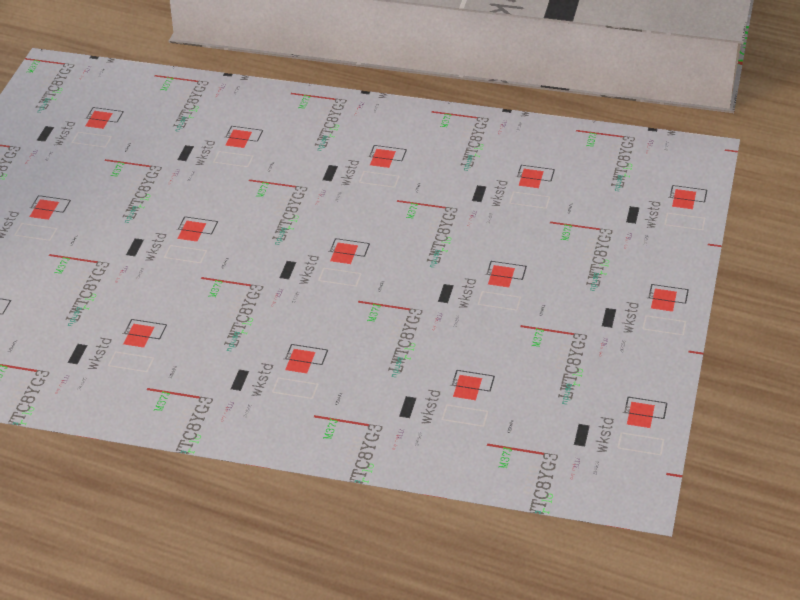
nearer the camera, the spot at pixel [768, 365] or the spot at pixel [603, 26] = spot at pixel [768, 365]
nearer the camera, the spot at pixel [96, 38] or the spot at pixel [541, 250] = spot at pixel [541, 250]
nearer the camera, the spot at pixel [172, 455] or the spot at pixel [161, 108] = spot at pixel [172, 455]
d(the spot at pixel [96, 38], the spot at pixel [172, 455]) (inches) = 9.8
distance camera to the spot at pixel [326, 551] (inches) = 22.4
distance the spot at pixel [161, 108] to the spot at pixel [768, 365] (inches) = 10.6
